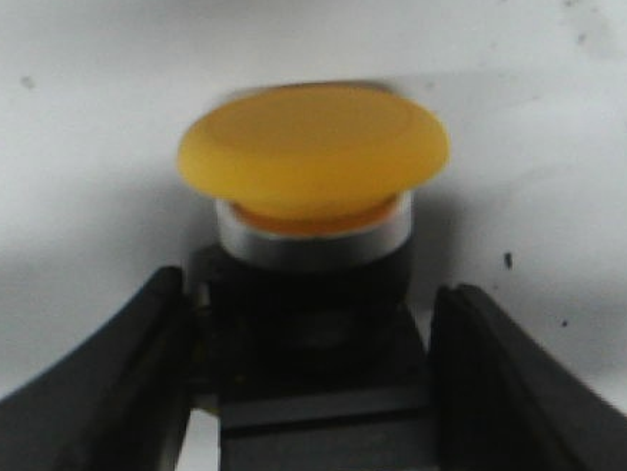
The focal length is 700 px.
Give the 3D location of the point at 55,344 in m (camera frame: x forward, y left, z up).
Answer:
(0.126, 0.045, -0.019)

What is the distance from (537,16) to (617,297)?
5.6cm

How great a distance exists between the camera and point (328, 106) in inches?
4.27

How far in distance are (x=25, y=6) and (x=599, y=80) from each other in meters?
0.094

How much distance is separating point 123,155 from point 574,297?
0.283 ft

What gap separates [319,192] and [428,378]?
0.115 ft

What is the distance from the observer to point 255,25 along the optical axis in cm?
10.9

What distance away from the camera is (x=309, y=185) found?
9.7 cm

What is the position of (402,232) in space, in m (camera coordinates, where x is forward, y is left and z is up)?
(0.107, -0.014, 0.000)

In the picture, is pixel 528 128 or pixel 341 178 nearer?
pixel 341 178

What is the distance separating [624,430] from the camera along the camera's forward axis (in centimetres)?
7.9

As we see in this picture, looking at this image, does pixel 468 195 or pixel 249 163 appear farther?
pixel 468 195

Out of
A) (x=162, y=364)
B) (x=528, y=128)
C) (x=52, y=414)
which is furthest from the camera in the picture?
(x=528, y=128)

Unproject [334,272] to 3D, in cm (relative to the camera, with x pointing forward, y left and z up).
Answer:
(10.3, -0.3, -0.5)

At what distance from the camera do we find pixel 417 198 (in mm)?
123

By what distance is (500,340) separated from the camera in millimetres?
96

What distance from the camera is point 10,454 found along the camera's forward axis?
0.071m

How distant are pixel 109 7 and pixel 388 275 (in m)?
0.059

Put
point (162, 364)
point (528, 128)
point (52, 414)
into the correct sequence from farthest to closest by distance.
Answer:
point (528, 128) > point (162, 364) > point (52, 414)

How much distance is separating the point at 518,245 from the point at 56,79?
0.276 feet

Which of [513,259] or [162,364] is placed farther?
[513,259]

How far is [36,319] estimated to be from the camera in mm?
123

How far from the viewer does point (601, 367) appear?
14.0 centimetres
